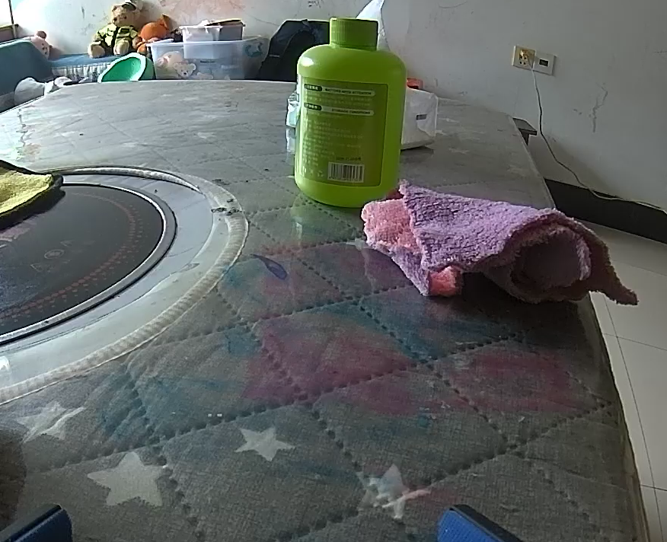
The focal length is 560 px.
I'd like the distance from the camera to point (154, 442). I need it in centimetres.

Approximately 17.1 cm.

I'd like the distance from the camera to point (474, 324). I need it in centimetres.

Approximately 25.0 cm.

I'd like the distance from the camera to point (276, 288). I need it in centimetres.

Approximately 26.5 cm.

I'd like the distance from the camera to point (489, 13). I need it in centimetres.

Approximately 209.9 cm.

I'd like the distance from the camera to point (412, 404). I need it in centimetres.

Approximately 19.7 cm.

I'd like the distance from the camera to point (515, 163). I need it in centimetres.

Approximately 51.5 cm.

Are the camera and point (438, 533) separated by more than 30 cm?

No

